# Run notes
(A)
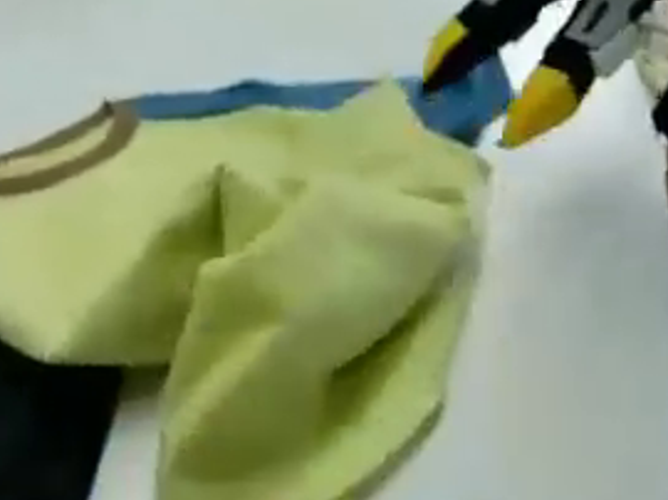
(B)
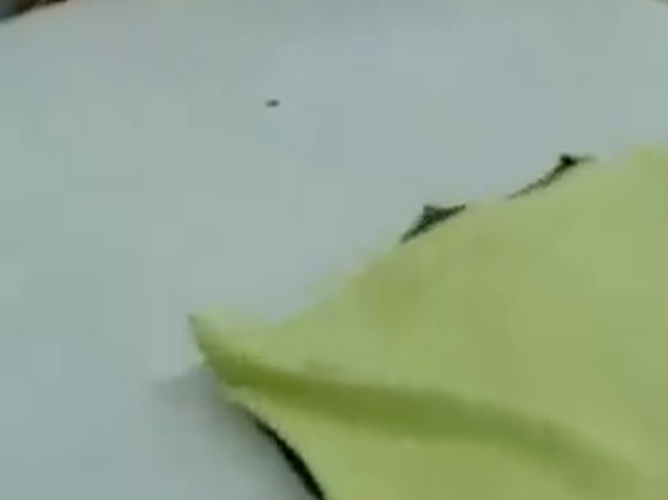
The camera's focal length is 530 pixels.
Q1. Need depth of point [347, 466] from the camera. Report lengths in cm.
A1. 15.7 cm

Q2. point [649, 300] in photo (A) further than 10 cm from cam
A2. yes

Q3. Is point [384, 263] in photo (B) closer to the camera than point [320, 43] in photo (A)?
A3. yes

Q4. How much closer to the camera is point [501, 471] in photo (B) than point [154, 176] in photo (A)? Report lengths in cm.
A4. 12.7 cm

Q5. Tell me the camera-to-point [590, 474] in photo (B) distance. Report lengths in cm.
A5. 15.7 cm

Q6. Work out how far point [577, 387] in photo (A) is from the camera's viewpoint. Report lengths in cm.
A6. 20.6 cm

